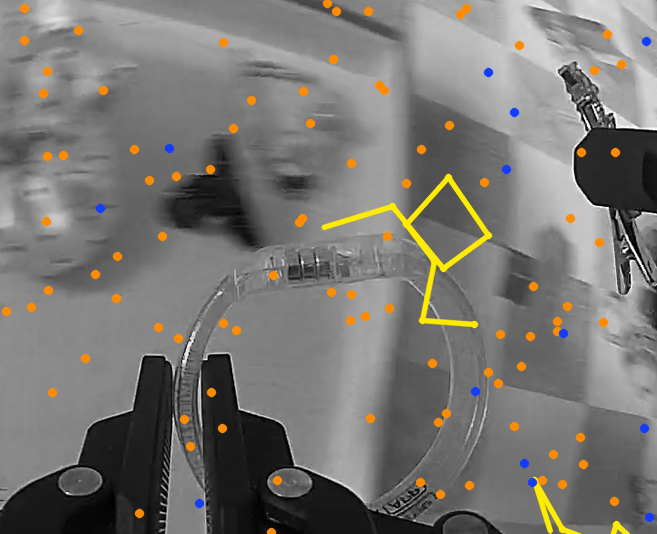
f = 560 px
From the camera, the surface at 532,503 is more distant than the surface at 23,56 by 96 mm.
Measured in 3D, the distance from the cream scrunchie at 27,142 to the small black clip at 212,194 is 67 mm.
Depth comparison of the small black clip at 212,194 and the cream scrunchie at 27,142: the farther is the small black clip.
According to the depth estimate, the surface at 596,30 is 360 mm from the camera.
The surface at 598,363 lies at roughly 280 mm from the camera.
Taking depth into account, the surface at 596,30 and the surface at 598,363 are 240 mm apart.
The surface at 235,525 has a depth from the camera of 72 mm.
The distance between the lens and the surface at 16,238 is 164 mm.
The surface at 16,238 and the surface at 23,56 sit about 61 mm from each other.
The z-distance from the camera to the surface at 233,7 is 220 mm.
